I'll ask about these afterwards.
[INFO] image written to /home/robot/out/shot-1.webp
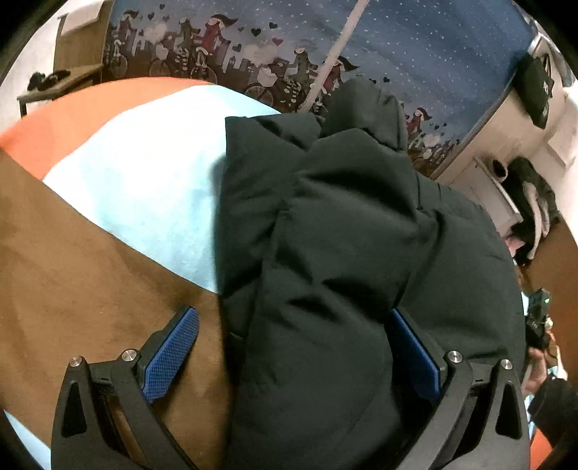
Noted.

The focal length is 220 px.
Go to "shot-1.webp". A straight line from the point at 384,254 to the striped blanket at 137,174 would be 127mm long.
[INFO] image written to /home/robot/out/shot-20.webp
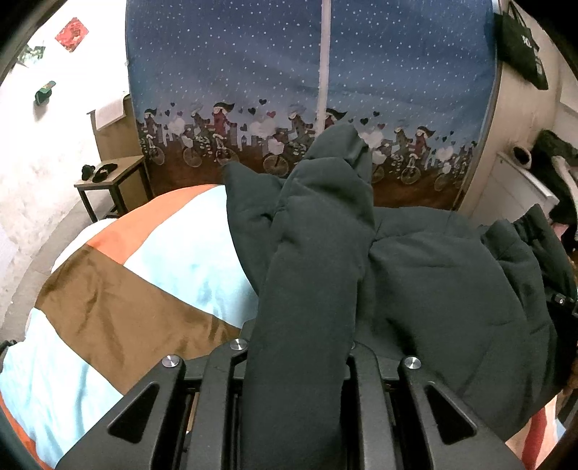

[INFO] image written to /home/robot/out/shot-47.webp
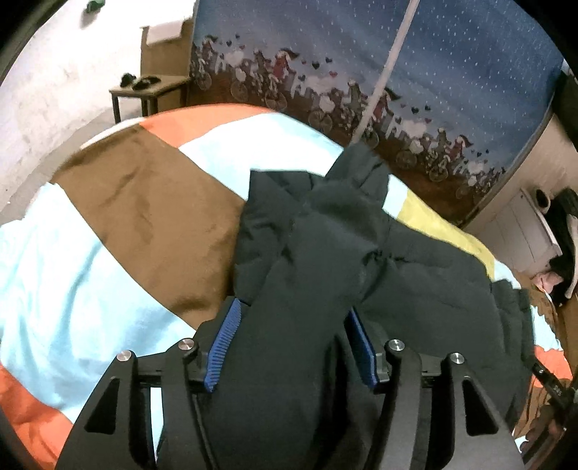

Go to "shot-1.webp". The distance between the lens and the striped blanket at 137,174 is 92mm.
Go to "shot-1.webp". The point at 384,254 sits 88mm from the camera.
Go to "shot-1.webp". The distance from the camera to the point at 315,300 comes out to 81mm.
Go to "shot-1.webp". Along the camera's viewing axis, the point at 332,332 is 79mm out.
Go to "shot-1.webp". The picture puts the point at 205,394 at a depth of 78mm.
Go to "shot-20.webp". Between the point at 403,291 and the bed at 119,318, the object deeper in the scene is the bed at 119,318.
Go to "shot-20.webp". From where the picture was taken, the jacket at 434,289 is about 123mm away.
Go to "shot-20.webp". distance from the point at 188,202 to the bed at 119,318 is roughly 207mm
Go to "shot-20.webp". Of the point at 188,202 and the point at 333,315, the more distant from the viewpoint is the point at 188,202.
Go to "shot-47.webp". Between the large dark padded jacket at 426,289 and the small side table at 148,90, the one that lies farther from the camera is the small side table.
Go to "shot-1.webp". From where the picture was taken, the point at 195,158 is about 114mm away.
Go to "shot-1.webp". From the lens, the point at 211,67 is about 457mm away.
